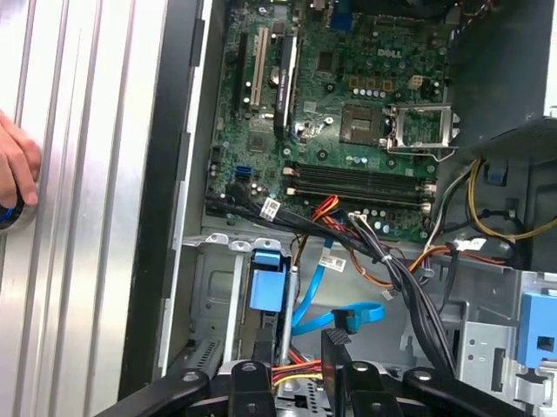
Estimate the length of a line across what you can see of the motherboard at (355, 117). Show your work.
Physical size ≈ 24.5 cm
Endpoints: (220, 88), (446, 137)
Size in the image = √((446 - 220)² + (137 - 88)²) = 231 px
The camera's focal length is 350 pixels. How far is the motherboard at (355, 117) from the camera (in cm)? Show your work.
Distance = focal length · physical size / size in the image = 350 · 24.5 / 231 = 37.1 cm
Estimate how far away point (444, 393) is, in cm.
9.7
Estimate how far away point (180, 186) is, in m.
0.224
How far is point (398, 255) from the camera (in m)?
0.371
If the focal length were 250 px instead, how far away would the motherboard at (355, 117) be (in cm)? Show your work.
Distance = focal length · physical size / size in the image = 250 · 24.5 / 231 = 26.5 cm
